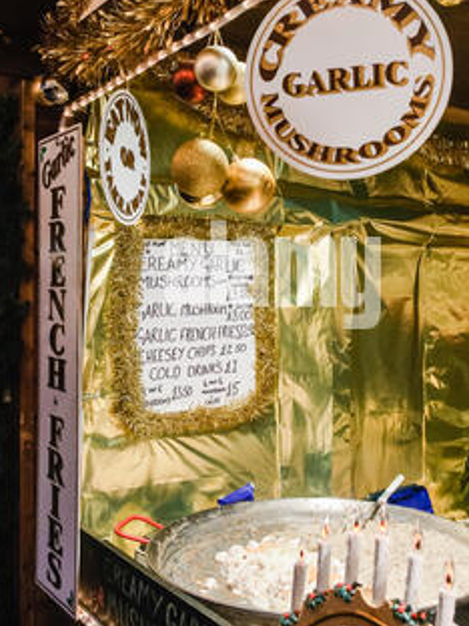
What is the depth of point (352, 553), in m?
1.46
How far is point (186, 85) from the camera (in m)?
2.42
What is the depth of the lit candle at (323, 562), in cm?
151.5
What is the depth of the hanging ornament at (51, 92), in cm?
291.0
